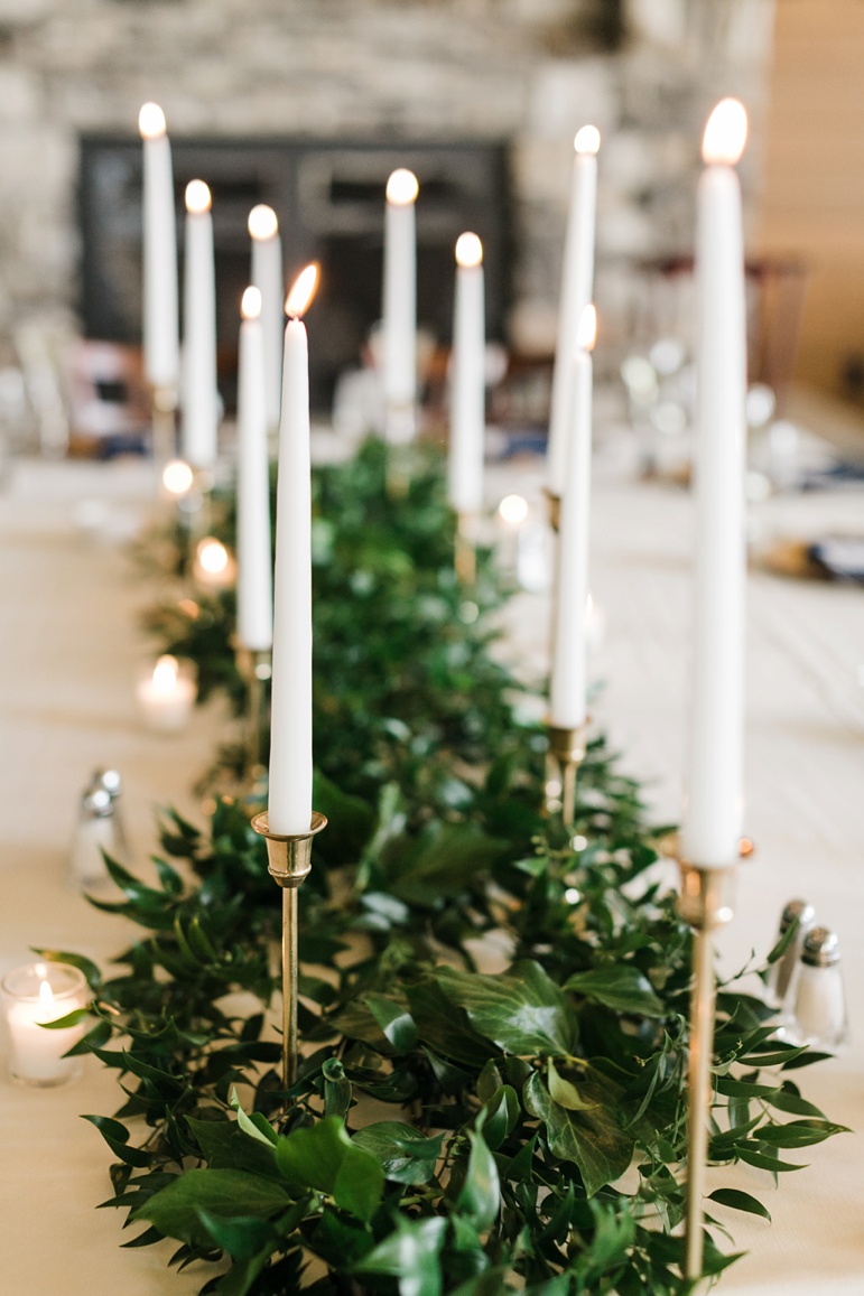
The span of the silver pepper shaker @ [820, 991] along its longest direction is 6.5 cm.
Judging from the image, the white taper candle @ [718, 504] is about 29.9 cm long.
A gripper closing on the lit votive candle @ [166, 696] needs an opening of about 4.5 cm.
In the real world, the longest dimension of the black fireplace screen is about 105.1 cm.
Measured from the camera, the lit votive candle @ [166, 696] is 153.7 cm away.
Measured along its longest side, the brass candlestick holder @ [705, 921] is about 16.6 cm.
